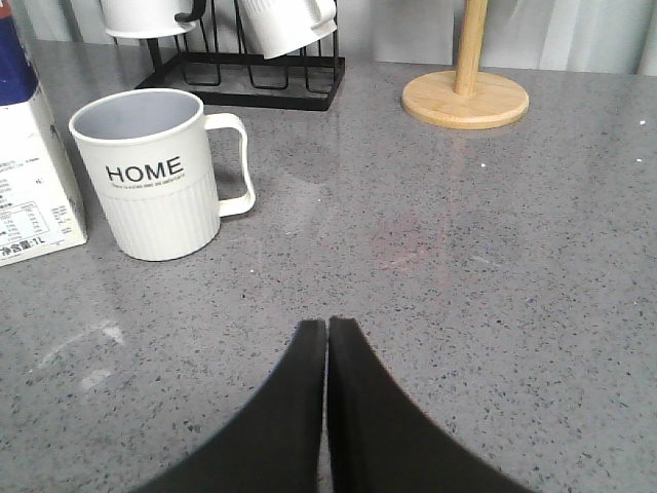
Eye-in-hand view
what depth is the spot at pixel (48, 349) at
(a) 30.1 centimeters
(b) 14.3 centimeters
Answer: a
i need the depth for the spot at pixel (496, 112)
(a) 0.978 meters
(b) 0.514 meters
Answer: b
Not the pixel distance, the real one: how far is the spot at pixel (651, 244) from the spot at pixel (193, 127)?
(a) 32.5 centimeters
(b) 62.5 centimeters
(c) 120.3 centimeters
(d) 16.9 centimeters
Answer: a
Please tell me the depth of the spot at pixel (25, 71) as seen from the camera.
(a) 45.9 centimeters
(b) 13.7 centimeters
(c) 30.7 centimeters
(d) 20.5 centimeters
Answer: c
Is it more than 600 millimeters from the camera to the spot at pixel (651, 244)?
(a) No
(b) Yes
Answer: a
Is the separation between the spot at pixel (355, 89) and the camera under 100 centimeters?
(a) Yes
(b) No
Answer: a
